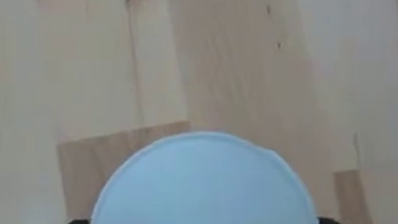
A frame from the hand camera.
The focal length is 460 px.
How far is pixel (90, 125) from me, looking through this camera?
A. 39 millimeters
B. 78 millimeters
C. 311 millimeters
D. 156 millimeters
D.

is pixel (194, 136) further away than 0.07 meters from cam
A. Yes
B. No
A.

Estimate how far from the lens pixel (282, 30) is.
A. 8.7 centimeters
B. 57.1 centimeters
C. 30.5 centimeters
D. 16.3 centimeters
D.

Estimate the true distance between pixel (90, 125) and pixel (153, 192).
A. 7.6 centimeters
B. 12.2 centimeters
A.

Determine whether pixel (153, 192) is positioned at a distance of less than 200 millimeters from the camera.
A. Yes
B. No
A.

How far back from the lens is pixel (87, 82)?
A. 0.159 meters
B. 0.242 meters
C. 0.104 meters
A.

